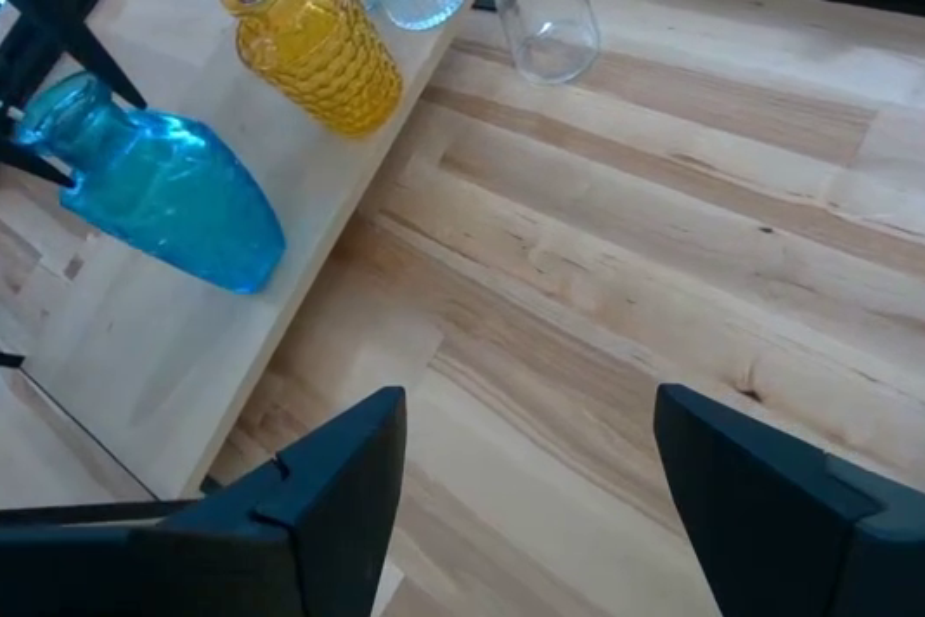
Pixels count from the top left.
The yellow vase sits 26 centimeters from the gripper's fingertips.
